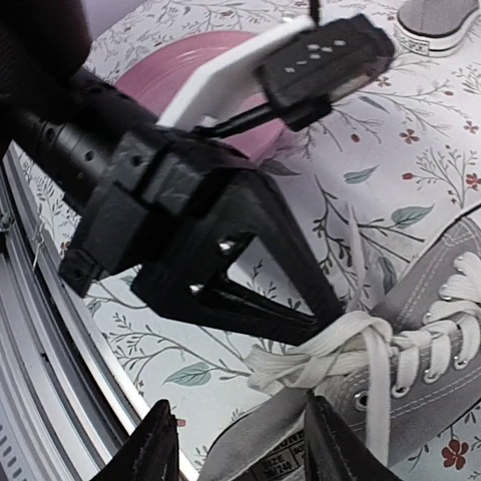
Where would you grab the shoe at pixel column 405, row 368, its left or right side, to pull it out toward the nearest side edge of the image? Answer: right
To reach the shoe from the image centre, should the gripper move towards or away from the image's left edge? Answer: away from
